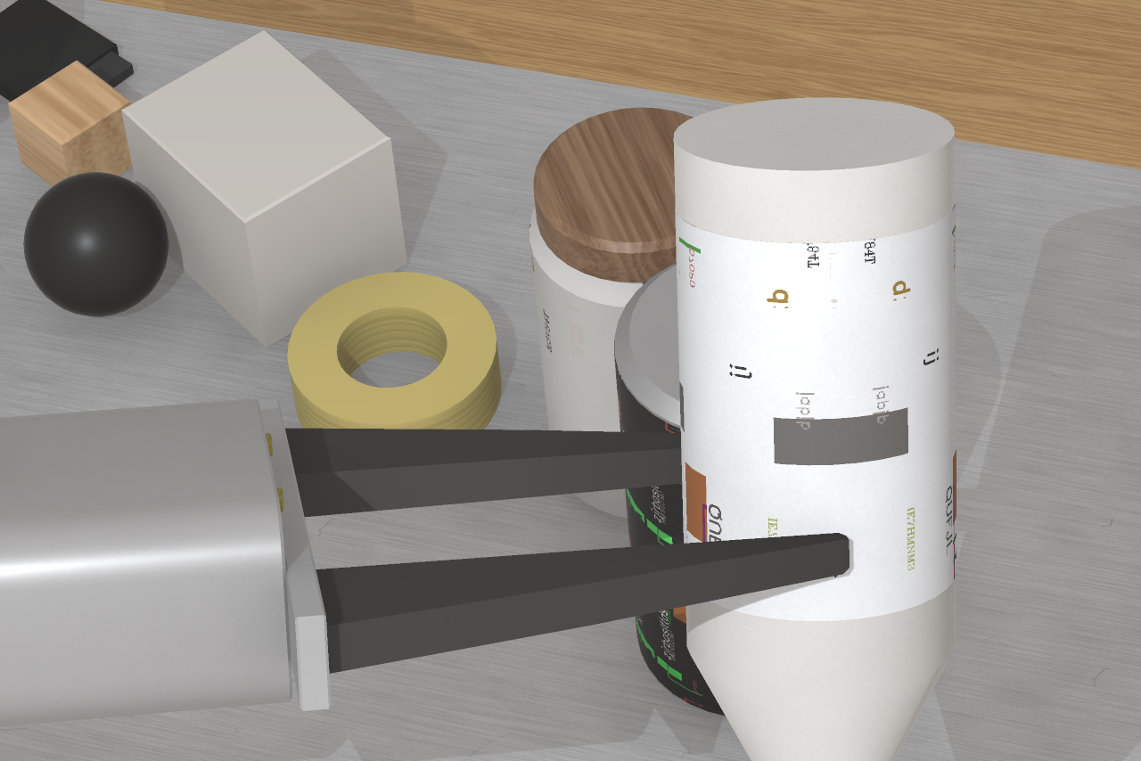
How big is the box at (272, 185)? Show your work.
True span ~ 7.7 cm
Edge pixels: (200, 65), (334, 288)
Apparent span = sqrt((334 - 200)**2 + (288 - 65)**2) = 260 px
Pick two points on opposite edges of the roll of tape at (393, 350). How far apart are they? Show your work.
True span ~ 6.1 cm
Edge pixels: (288, 350), (497, 350)
Apparent span = 497 - 288 = 209 px
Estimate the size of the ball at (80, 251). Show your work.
True span ~ 4.2 cm
Edge pixels: (31, 276), (160, 212)
Apparent span = sqrt((160 - 31)**2 + (276 - 212)**2) = 144 px
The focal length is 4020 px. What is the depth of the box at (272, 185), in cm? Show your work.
Distance from the camera = focal length * true span / apparent span = 4020 * 7.7 / 260 = 119.1 cm
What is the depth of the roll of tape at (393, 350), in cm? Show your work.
Distance from the camera = focal length * true span / apparent span = 4020 * 6.1 / 209 = 117.3 cm
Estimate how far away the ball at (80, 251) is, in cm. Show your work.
Distance from the camera = focal length * true span / apparent span = 4020 * 4.2 / 144 = 117.2 cm
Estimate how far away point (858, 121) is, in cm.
83.1
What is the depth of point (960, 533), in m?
1.12
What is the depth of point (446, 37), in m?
2.37
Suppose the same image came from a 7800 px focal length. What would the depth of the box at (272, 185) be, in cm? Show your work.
Distance from the camera = focal length * true span / apparent span = 7800 * 7.7 / 260 = 231.0 cm
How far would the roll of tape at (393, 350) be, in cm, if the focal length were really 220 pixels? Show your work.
Distance from the camera = focal length * true span / apparent span = 220 * 6.1 / 209 = 6.4 cm
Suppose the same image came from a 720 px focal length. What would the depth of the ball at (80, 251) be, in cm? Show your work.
Distance from the camera = focal length * true span / apparent span = 720 * 4.2 / 144 = 21.0 cm
